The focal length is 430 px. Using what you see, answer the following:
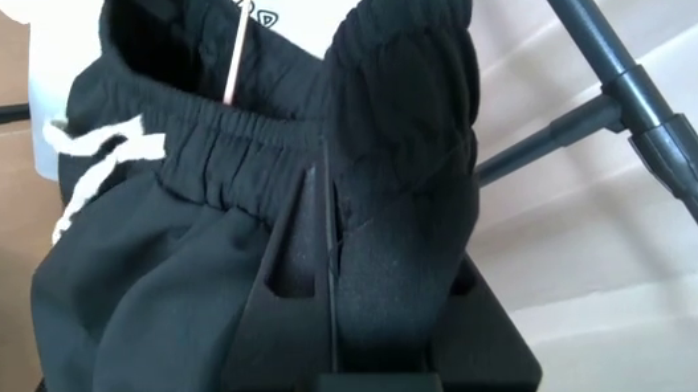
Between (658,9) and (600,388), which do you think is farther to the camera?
(600,388)

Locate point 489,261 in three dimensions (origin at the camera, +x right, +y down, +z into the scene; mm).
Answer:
(298, 139, 937)

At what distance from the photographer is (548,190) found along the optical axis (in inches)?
32.76

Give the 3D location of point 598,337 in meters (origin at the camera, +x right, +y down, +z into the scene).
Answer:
(0.477, 0.271, 0.855)

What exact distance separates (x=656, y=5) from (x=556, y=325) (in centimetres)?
59.6

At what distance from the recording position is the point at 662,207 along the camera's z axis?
2.427 ft

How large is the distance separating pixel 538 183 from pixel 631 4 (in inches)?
12.96

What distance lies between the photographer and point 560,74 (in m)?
0.70

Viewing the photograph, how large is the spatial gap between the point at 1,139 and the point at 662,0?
159.2 centimetres

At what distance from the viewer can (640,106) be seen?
1.139 ft

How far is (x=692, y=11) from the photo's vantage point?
0.60 metres

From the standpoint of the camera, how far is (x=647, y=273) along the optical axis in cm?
77.9

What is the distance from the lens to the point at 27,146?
48.45 inches

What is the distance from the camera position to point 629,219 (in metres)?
0.77

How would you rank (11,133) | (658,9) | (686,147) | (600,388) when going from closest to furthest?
(686,147), (658,9), (600,388), (11,133)

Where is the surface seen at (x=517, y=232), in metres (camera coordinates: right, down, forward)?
(0.338, 0.073, 0.885)

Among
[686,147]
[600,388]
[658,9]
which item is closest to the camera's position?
[686,147]

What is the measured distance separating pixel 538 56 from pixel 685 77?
199mm

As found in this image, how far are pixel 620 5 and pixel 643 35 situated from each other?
0.06m

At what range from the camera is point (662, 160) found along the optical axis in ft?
1.15

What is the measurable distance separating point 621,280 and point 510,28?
0.49 meters

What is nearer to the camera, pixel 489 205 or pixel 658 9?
pixel 658 9
